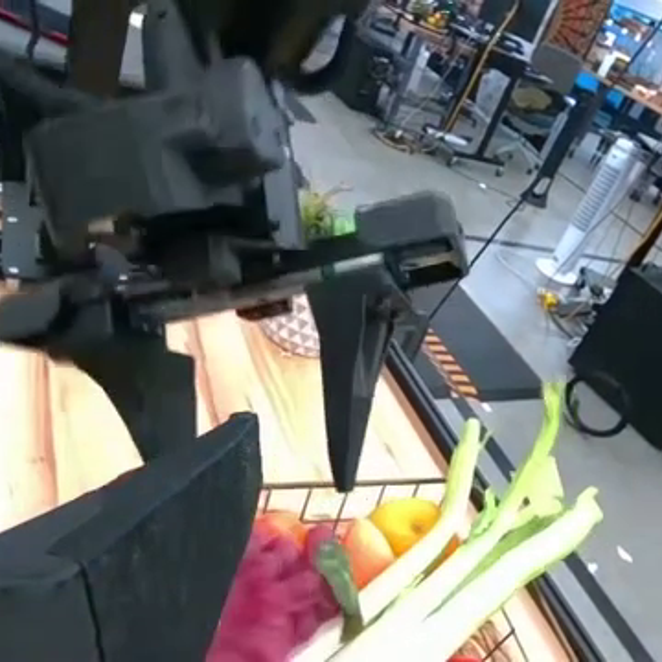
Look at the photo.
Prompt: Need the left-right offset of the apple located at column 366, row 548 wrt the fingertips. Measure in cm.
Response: left 4.4 centimeters

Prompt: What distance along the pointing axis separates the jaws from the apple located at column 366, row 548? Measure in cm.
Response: 19.6 centimeters

